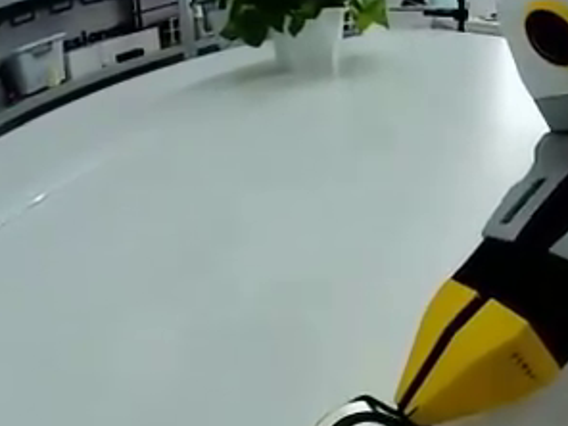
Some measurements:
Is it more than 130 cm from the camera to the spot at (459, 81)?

No

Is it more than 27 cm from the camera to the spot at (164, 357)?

No

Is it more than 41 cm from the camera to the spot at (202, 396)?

No

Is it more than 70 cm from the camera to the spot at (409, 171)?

No

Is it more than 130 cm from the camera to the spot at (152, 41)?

Yes

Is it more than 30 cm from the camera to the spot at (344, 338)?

No

